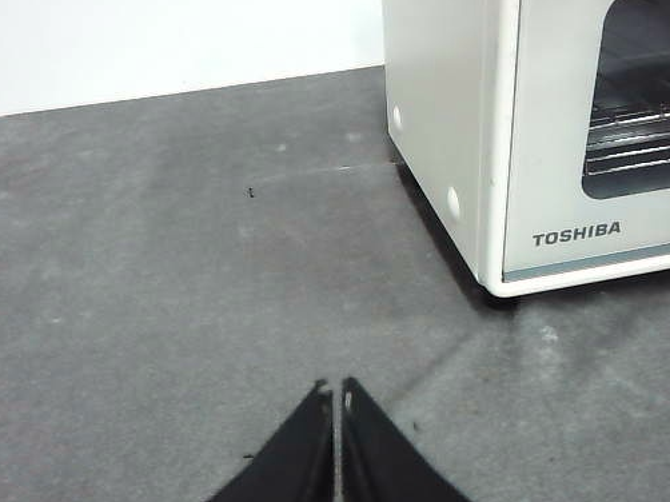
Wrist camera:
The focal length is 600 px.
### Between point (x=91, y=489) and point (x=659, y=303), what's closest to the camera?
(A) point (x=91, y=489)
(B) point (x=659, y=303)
(A) point (x=91, y=489)

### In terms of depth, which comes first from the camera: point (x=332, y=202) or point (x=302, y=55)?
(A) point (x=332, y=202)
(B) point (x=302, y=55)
(A) point (x=332, y=202)

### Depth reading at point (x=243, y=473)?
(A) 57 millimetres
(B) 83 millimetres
(B) 83 millimetres

